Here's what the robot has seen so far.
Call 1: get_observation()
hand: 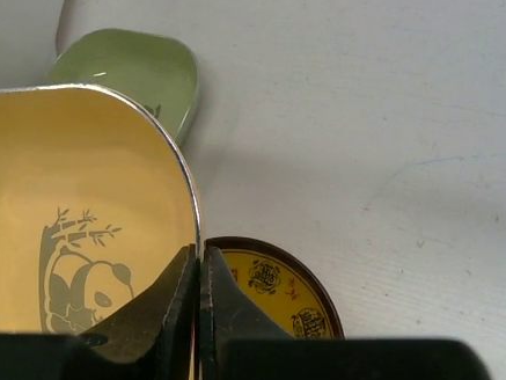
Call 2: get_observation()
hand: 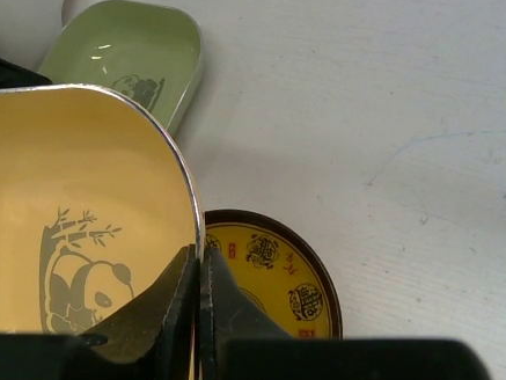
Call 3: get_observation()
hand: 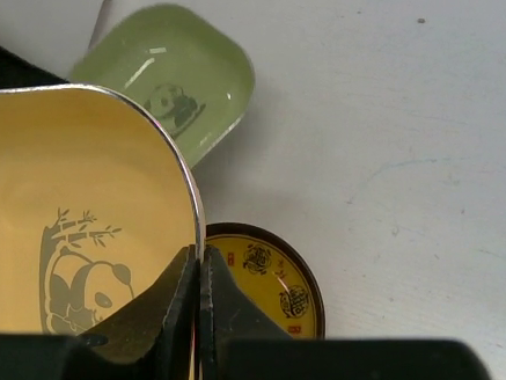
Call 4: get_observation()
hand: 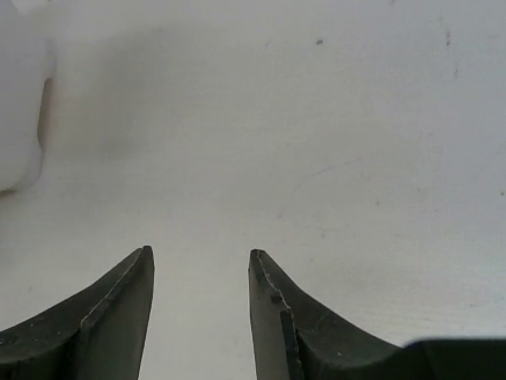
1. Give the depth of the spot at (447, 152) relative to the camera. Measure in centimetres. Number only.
34.9
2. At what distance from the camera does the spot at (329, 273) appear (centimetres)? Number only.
33.9
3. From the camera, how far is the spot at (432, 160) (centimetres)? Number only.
35.0
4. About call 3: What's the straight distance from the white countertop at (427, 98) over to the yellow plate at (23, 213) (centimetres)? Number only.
31.1
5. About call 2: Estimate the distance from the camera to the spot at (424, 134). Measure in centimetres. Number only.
30.3
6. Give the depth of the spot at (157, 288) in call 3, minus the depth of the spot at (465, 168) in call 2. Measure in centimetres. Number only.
-18.6
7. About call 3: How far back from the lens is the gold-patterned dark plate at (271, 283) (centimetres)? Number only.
33.2
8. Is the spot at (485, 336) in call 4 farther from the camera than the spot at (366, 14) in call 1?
No.
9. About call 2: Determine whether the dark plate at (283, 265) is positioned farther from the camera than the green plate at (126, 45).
No.
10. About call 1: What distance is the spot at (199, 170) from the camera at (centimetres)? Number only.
35.0
